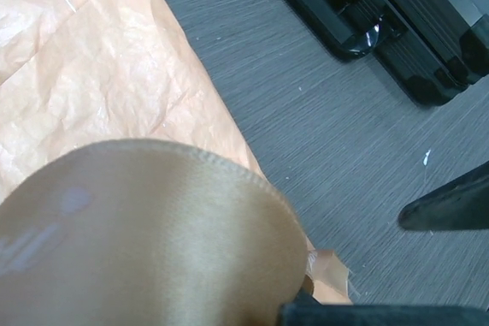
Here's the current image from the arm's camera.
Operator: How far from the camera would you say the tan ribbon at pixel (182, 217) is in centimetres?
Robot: Around 5.5 centimeters
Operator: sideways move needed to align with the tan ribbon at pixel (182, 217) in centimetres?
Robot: 0.8 centimeters to the left
